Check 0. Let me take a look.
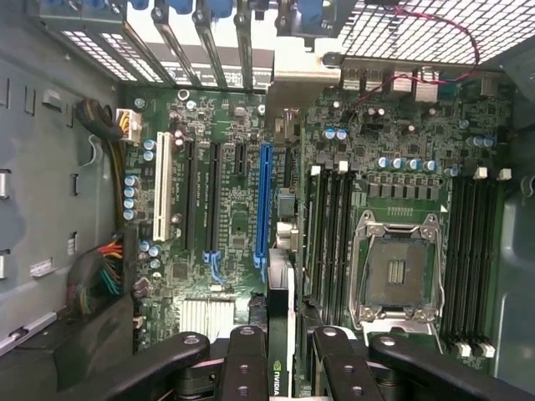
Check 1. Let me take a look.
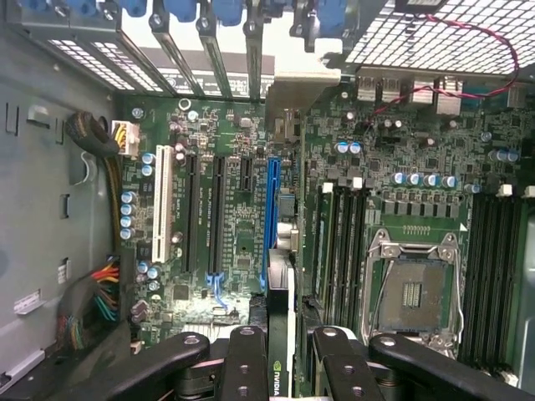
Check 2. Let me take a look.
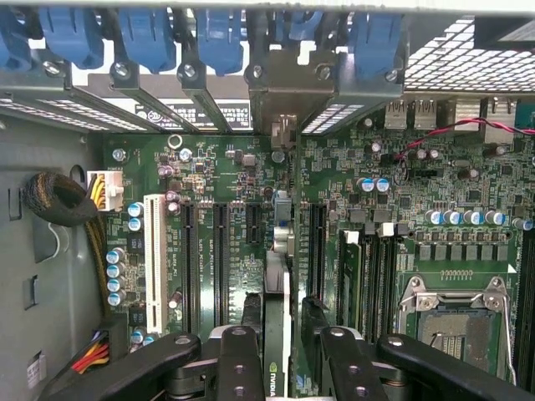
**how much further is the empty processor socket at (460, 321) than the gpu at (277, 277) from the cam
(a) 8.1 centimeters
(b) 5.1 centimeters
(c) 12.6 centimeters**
a

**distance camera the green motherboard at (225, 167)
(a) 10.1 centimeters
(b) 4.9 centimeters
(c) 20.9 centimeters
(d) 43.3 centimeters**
c

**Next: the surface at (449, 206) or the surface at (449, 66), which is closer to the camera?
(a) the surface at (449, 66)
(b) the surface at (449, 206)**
a

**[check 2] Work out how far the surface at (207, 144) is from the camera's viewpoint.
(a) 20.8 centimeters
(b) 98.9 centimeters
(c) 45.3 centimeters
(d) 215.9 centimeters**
a

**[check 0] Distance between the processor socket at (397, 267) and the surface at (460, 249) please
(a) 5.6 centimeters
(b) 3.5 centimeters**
a

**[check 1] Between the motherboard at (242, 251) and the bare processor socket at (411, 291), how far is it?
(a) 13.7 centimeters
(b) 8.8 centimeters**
a

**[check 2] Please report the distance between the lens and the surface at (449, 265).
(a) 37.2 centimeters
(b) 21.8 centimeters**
b

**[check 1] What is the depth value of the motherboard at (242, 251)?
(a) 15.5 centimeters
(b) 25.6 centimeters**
b

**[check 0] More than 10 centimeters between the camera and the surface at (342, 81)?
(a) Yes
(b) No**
a

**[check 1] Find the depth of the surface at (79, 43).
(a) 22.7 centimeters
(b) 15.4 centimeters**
b

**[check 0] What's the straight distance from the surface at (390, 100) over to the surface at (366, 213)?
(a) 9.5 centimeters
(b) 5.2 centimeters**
a

